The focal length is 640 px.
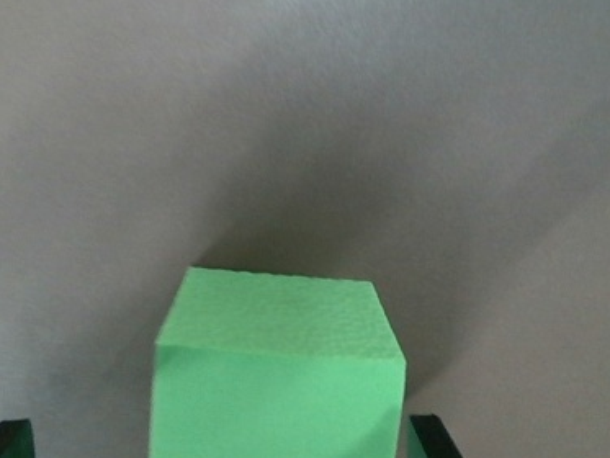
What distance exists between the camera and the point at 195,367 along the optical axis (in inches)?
6.25

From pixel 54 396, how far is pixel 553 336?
6.76 inches

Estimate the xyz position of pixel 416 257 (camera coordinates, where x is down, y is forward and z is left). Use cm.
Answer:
(0.9, 21.0, -3.6)

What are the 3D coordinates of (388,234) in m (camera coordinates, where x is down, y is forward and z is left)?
(0.002, 0.208, -0.027)

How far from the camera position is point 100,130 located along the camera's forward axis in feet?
0.64

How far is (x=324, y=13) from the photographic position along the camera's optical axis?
0.19 metres

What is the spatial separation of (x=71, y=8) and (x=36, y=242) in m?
0.08

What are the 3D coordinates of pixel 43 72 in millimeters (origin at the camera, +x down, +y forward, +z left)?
(-49, 191, 82)

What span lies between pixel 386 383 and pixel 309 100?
0.289 ft

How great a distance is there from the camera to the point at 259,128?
0.649 ft

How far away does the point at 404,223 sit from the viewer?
207 millimetres

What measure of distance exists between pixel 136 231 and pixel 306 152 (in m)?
0.06

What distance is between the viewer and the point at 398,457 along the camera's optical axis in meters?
0.23

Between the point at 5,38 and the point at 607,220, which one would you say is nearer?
the point at 5,38

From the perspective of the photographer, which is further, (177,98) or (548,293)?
(548,293)

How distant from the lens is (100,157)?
19.8 centimetres

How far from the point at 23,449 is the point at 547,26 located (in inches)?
7.25

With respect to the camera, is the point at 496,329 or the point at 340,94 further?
the point at 496,329

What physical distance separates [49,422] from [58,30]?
5.29 inches

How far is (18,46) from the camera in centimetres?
18.8

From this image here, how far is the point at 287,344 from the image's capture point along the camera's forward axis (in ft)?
0.54
